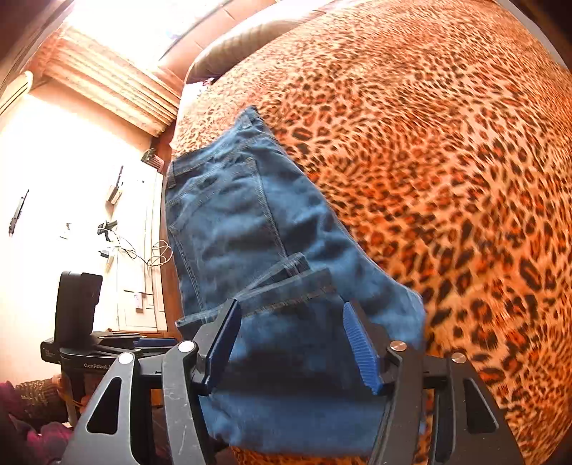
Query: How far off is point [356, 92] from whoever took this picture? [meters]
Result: The depth is 0.223 m.
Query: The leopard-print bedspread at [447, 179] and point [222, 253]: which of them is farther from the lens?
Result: That would be point [222, 253].
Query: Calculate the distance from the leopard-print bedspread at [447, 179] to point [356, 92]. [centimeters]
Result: Best guess: 16.6 cm.
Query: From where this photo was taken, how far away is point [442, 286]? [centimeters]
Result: The depth is 13.5 cm.
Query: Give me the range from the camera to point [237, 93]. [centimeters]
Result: 38.4 cm, roughly.
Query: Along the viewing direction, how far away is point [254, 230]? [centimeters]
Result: 20.1 cm, roughly.
